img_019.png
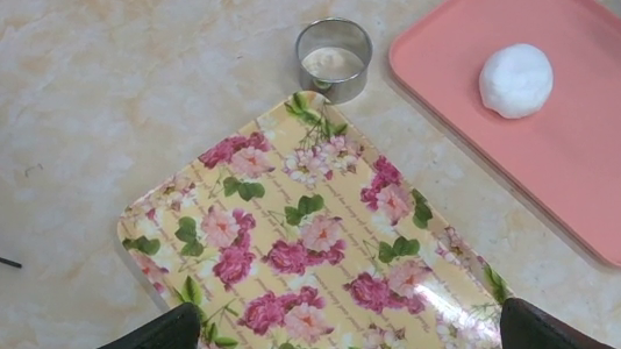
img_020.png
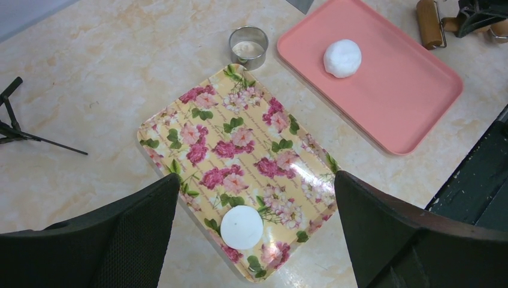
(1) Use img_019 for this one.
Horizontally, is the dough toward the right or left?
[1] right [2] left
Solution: 1
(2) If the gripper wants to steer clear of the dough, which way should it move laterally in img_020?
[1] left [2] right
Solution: 1
